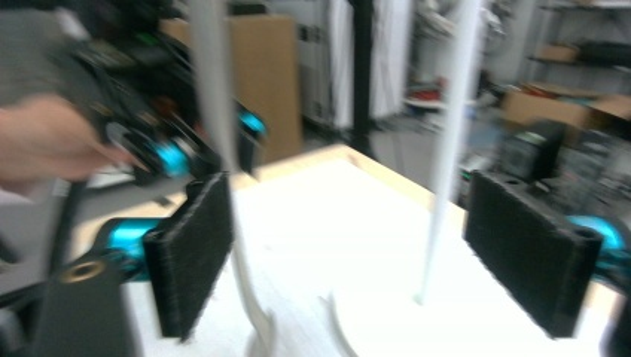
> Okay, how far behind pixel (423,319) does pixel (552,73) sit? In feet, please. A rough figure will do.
8
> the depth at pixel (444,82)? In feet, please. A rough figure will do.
9
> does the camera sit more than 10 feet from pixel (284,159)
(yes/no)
no
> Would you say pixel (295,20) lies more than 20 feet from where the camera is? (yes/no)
no
